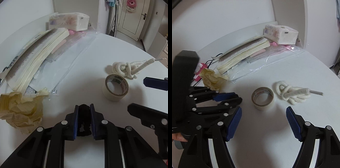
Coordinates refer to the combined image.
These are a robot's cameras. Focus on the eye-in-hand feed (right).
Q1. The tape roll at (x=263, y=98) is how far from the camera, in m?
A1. about 0.174 meters

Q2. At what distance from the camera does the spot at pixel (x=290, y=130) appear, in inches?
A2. about 4.6 inches

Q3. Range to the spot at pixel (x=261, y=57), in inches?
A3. about 10.3 inches

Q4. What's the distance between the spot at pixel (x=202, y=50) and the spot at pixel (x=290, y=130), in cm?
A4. about 44.1 centimeters

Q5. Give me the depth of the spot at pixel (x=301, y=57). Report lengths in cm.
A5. about 23.1 centimeters

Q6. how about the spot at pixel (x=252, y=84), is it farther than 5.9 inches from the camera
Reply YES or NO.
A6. YES

